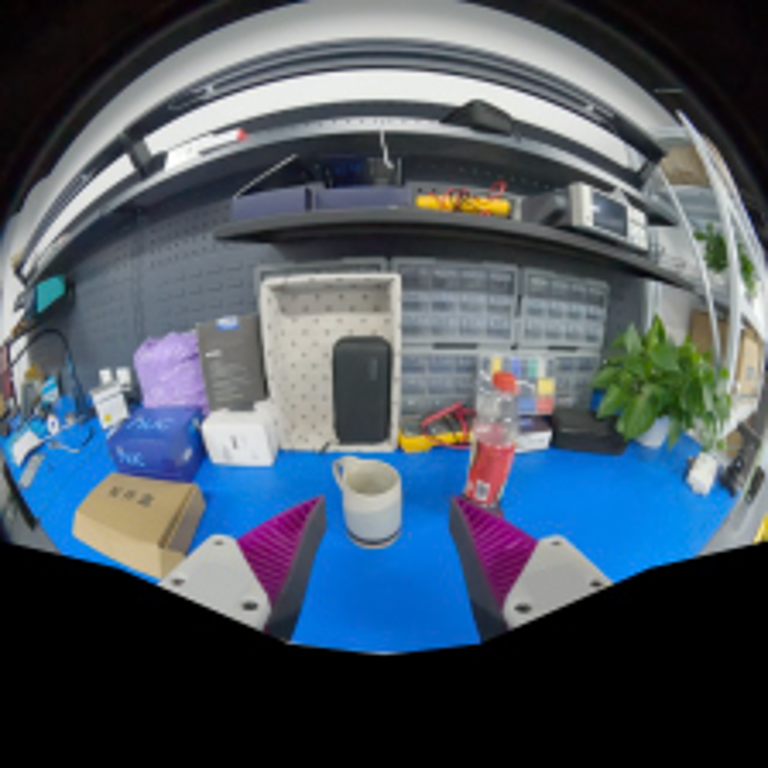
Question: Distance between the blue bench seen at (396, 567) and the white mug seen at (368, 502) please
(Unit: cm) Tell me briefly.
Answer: Looks like 10.6cm.

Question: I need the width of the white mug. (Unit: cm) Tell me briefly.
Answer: Maybe 6.8cm.

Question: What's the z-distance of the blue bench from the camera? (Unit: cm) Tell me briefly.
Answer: It's roughly 34.2cm from the lens.

